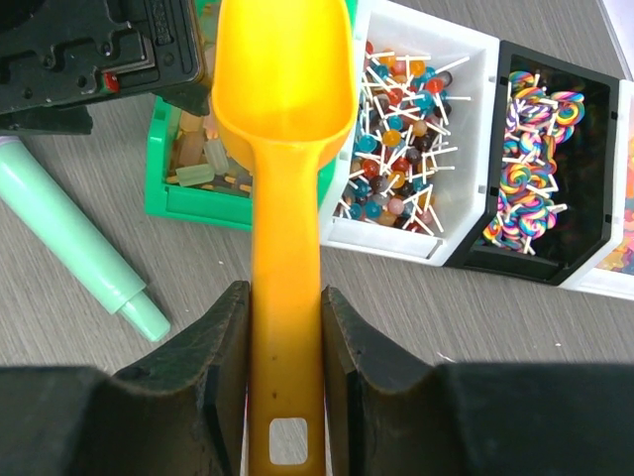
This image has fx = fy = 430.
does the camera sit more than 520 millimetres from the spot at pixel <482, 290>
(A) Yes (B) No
B
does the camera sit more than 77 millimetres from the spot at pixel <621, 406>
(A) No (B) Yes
A
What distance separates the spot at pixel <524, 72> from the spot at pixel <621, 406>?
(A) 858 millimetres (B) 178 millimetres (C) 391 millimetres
C
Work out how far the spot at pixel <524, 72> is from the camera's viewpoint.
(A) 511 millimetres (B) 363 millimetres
B
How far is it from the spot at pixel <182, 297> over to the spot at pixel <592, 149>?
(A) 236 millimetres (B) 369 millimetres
B
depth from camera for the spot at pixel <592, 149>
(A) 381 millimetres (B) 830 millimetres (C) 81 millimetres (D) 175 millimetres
A
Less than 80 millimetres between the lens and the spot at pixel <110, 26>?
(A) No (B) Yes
A
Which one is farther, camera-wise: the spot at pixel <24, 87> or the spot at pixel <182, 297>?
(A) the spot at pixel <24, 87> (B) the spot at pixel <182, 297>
B
